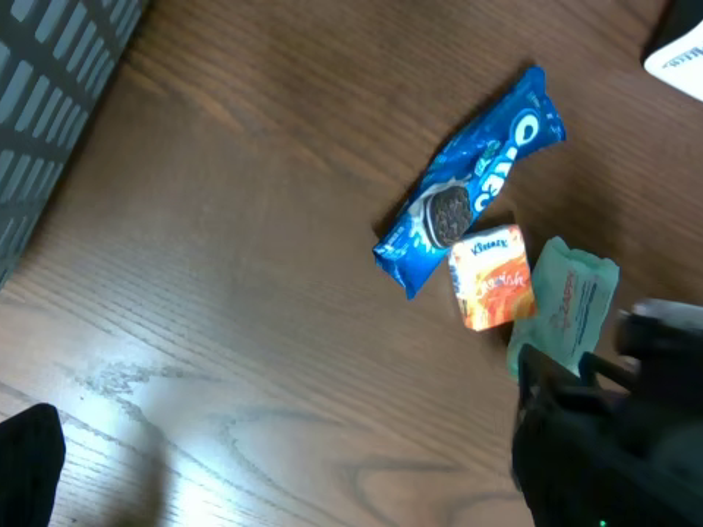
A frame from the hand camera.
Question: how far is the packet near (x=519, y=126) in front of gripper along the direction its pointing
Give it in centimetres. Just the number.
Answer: 28

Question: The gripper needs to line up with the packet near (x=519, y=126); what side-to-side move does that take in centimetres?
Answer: right by 17

